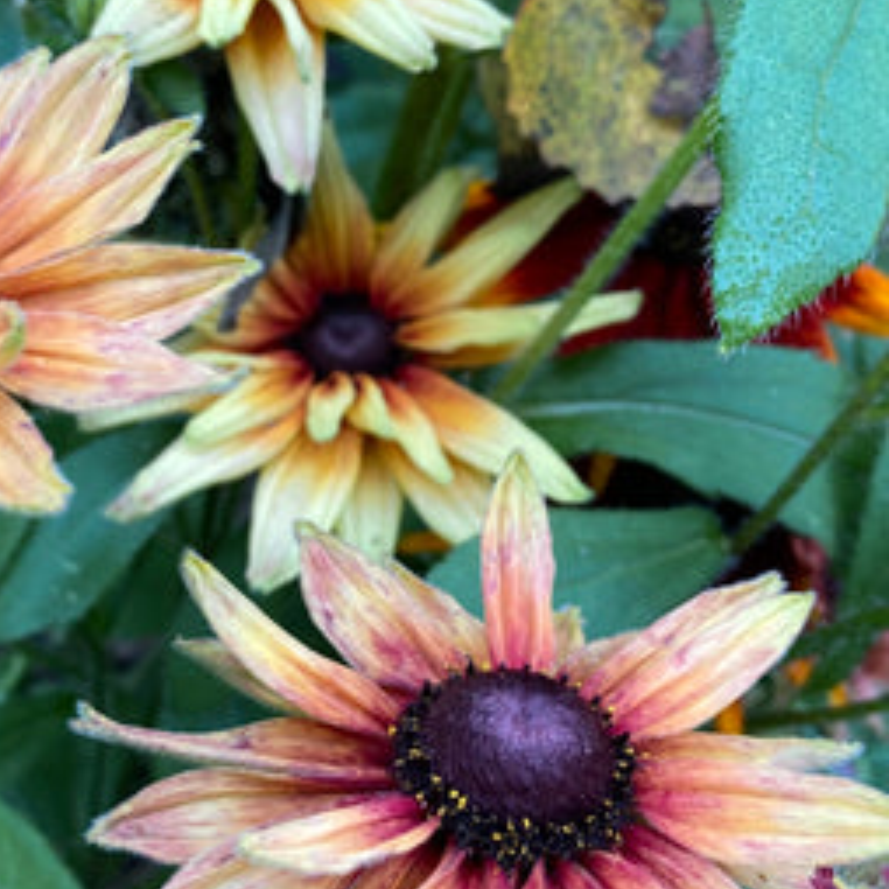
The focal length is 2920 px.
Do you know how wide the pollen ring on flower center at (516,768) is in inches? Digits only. 0.9
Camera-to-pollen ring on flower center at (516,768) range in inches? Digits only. 10.6
